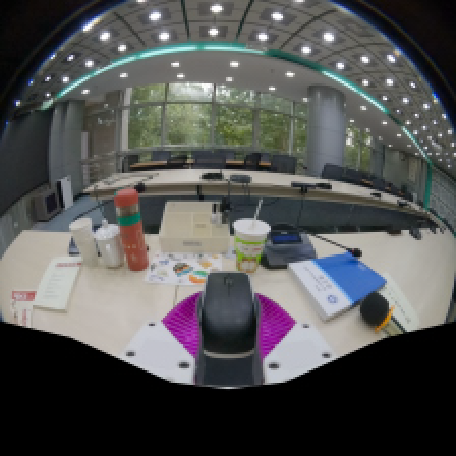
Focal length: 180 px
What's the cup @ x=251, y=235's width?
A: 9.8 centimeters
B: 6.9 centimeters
B
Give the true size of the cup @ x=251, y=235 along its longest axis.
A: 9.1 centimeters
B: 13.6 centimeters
B
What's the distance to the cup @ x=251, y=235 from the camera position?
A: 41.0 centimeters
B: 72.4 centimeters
A
